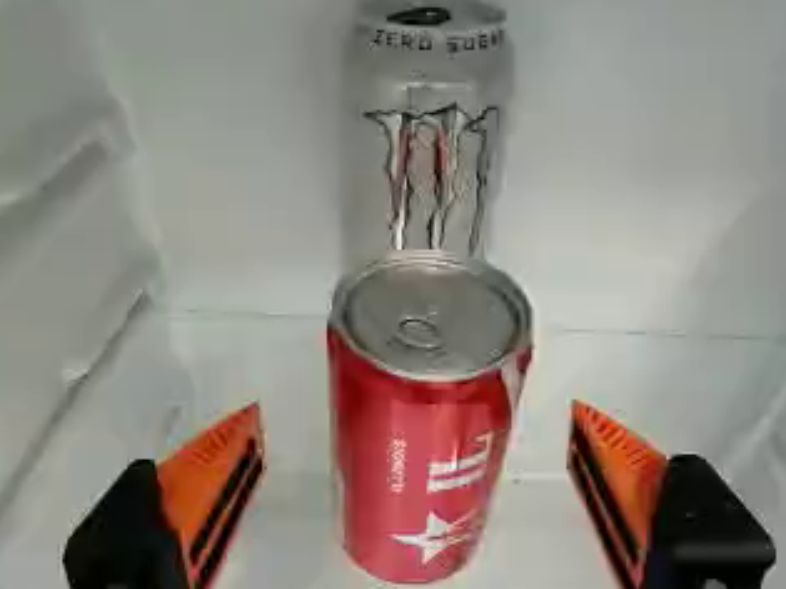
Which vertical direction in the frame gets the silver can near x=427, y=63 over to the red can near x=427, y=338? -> Down
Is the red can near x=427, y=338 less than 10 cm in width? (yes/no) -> Yes
